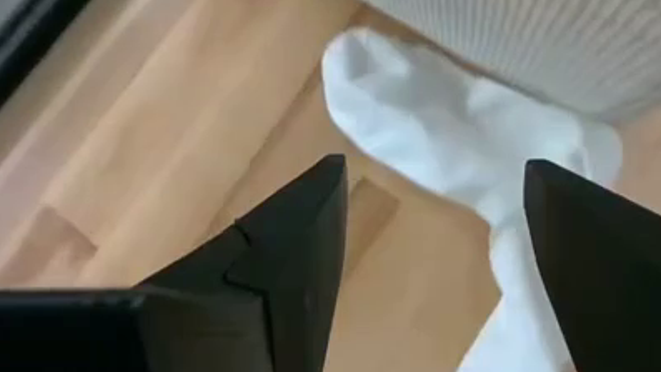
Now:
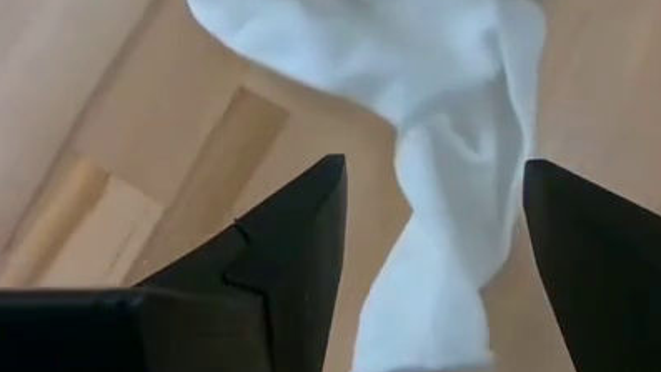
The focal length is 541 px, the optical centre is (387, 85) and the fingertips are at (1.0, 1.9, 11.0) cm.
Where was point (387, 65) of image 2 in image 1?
[487, 175]
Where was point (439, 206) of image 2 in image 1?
[527, 295]
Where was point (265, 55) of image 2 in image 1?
[385, 157]
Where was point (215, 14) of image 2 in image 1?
[351, 121]
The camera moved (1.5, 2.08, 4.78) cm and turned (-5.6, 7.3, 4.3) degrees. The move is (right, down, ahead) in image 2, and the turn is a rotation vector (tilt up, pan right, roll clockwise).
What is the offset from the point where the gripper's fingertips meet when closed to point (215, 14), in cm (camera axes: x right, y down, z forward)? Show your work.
Match in image 1: (351, 121)
Lens distortion: small
With the camera's turn undone = (351, 121) rotated by (5.6, -7.3, -4.3) degrees = (282, 73)
Disparity in x = 282 − 215 = 67 px
Pixels from centre = 282 − 387 = -105 px
Depth = (focal length × move right − pixels from centre × move ahead) ÷ disparity = (541 × 1.5 − (-105) × 4.78) ÷ 67 = (811.5 − (-501.9)) ÷ 67 = 1313.4 ÷ 67 = 19.6 cm
Right of the camera = (x − centre x) × depth ÷ focal length = (215 − 387) × 19.6 ÷ 541 = -6.2 cm
Down from the camera = (y − centre y) × depth ÷ focal length = (14 − 85) × 19.6 ÷ 541 = -2.6 cm
Offset = (right, down, depth) − fingertips = (-6.2, -2.6, 19.6) − (1.0, 1.9, 11.0) = (-7.2, -4.5, 8.6) cm
Between the fingers? no
